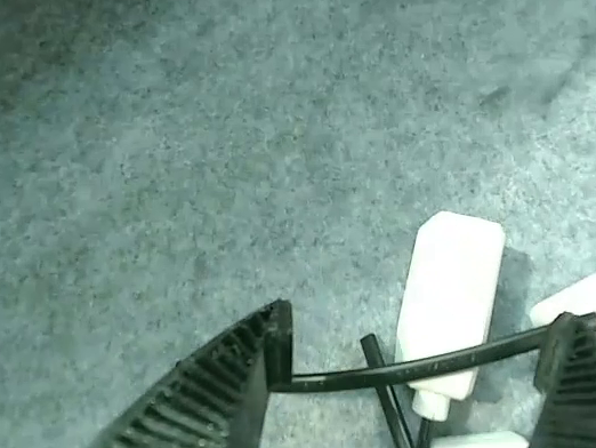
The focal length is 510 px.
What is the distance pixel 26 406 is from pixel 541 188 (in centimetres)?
17.8

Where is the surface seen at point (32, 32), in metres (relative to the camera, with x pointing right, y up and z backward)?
(-0.100, 0.073, -0.201)

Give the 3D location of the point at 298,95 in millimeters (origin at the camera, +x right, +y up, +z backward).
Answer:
(0, 45, -180)

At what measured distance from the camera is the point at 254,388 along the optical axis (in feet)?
0.334

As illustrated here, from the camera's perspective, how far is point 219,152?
7.08 inches

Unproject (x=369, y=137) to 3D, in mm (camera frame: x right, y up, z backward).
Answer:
(24, 29, -174)

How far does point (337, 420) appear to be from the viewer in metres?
0.156

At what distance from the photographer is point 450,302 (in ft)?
0.480

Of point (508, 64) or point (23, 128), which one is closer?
point (508, 64)

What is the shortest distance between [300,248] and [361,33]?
80 millimetres

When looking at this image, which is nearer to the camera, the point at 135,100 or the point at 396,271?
the point at 396,271

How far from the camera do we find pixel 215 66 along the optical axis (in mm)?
187

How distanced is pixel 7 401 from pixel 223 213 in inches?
3.55

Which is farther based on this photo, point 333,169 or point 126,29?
point 126,29

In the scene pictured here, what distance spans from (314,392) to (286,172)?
71 mm

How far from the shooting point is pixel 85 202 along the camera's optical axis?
183 mm

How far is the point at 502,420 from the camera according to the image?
0.153m

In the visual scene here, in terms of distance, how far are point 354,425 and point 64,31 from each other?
0.175m

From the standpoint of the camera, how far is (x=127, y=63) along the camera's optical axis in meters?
0.193

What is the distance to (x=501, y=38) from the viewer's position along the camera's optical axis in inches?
6.86

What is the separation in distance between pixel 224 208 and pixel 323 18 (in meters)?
0.078
